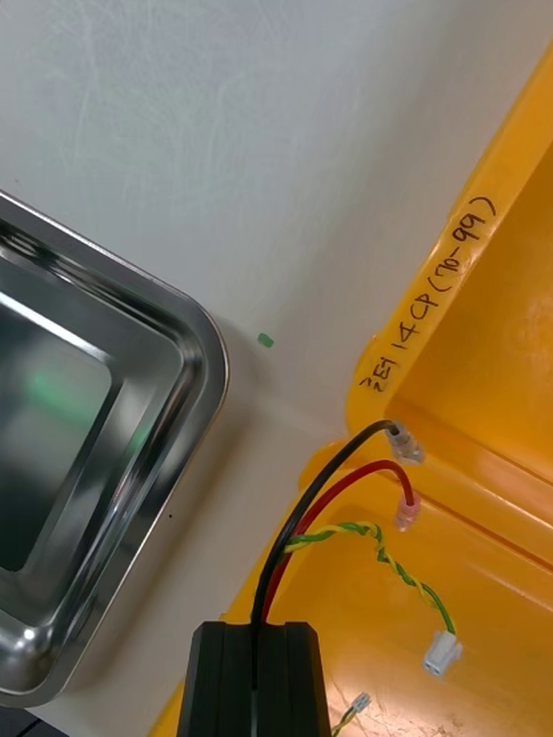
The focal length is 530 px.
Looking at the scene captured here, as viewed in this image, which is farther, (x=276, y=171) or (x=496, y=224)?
(x=276, y=171)

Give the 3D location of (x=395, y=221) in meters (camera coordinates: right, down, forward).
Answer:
(0.056, -0.069, 0.252)

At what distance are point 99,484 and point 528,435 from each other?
22.5 centimetres

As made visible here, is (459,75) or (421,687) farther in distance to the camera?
(421,687)

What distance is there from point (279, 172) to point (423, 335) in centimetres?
11.4

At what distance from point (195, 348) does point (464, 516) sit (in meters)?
0.139

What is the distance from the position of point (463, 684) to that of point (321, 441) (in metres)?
0.158

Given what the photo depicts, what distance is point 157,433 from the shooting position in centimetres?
27.5

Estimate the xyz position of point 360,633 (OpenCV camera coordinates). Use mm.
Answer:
(46, 147, 287)

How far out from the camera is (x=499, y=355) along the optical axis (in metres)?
0.255

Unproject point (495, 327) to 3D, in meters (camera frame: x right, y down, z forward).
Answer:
(0.104, -0.019, 0.253)

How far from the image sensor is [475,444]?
261 millimetres

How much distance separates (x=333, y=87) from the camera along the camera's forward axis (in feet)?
0.803

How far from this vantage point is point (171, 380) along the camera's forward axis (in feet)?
0.894

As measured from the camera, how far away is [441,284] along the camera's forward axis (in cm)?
18.9

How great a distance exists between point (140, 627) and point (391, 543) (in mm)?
155

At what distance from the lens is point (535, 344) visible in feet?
0.828

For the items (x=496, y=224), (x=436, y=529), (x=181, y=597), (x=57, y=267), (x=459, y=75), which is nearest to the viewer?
(x=496, y=224)

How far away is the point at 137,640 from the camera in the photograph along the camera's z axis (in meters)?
0.303

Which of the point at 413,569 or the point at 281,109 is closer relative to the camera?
the point at 281,109

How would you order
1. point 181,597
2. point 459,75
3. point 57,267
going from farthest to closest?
point 181,597 → point 57,267 → point 459,75

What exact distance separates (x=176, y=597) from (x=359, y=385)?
182 mm

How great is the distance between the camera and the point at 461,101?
24.1 centimetres
